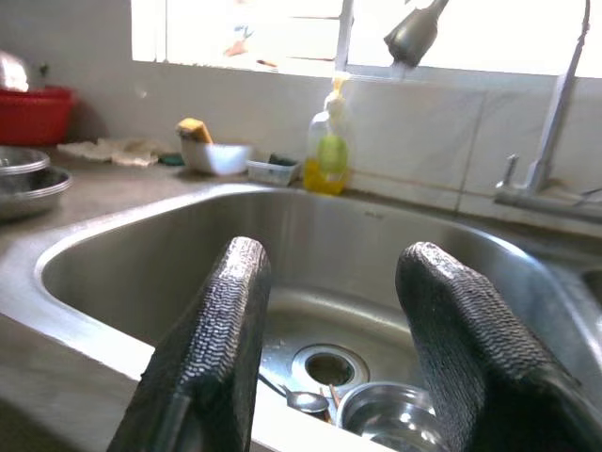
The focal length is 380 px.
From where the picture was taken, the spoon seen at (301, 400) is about 46.2 cm away.
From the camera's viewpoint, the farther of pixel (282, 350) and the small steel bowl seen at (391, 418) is pixel (282, 350).
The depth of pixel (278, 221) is 61.7 cm.
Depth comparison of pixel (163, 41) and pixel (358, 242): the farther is pixel (163, 41).
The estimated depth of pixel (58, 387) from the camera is 17.7 cm.
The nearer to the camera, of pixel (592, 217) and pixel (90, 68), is pixel (592, 217).
